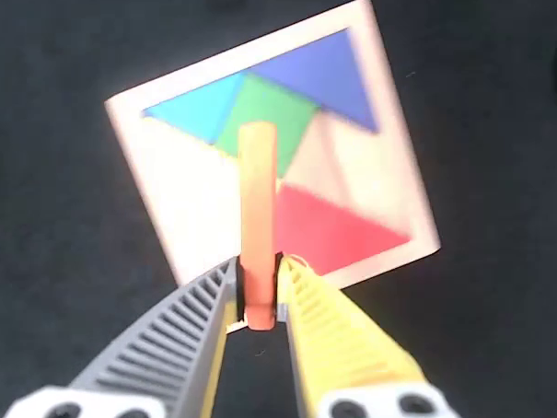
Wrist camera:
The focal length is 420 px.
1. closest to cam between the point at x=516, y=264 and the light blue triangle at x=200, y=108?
the light blue triangle at x=200, y=108
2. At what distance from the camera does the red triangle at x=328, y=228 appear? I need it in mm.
201 mm
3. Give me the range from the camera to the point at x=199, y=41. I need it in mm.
187 mm
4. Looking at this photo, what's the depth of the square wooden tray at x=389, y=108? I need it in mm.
192 mm
